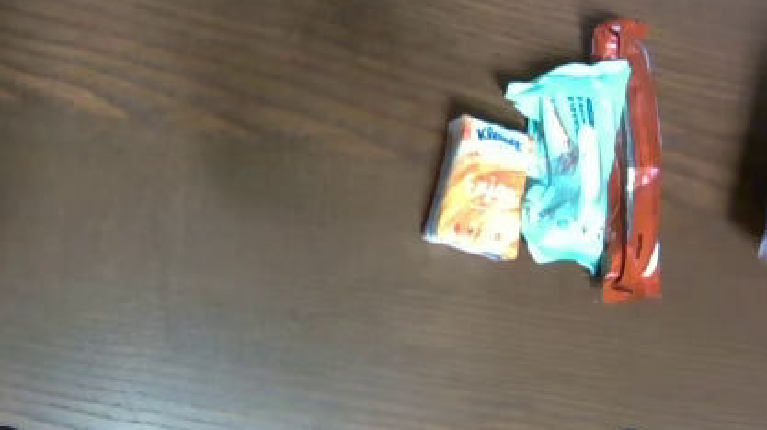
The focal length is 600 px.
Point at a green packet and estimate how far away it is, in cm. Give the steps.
Location: (572, 101)
Endpoints: (542, 261), (570, 65)
Apparent size = sqrt((570 - 542)**2 + (261 - 65)**2) = 198 px
Physical size ~ 11.4 cm
Distance = focal length * physical size / apparent size = 600 * 11.4 / 198 = 34.5 cm
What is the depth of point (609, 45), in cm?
35.8
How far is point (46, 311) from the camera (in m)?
0.329
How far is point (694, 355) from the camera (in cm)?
38.2
